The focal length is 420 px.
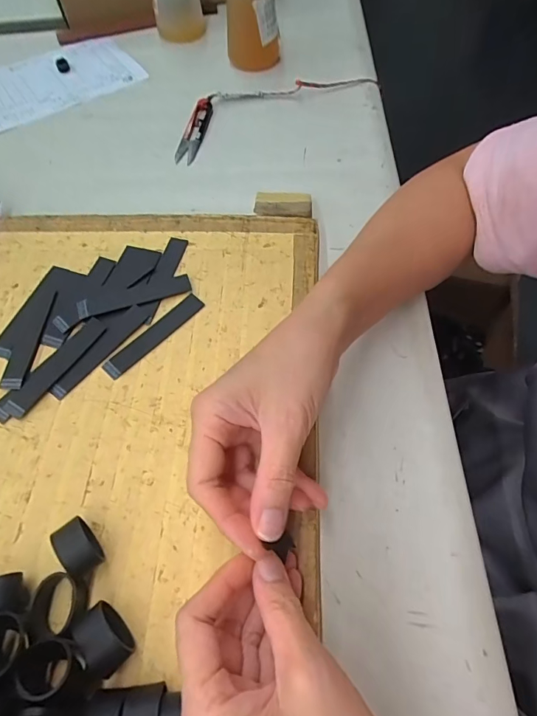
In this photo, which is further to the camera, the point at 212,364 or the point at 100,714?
the point at 212,364

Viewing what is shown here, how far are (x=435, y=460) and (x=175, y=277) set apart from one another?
0.249 m

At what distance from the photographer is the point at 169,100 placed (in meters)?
0.517

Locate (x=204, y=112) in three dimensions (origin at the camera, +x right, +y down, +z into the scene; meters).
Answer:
(-0.074, -0.284, 0.488)

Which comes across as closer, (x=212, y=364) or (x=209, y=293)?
(x=212, y=364)

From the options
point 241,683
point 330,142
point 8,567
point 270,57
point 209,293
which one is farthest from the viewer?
point 270,57

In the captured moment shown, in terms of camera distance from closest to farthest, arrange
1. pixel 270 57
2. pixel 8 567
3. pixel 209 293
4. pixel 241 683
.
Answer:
pixel 241 683 → pixel 8 567 → pixel 209 293 → pixel 270 57

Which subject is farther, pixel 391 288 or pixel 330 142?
pixel 330 142

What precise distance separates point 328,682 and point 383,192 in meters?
0.397

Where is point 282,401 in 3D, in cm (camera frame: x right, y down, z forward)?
(0.7, 2.3, 22.2)

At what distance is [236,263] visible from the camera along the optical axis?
0.365m

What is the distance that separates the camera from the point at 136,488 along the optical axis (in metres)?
0.275

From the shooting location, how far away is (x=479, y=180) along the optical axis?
0.308 m

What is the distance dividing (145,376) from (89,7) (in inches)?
30.68

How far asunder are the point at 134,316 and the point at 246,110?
12.52 inches

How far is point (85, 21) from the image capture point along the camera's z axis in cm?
76.3

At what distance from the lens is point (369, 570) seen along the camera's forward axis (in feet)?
0.844

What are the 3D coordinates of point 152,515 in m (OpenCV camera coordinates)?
(-0.074, 0.100, 0.266)

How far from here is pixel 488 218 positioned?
0.303 m

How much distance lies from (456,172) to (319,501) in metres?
0.274

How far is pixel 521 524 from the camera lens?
0.309 meters

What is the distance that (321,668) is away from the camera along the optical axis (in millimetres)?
173

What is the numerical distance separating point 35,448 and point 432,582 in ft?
0.894
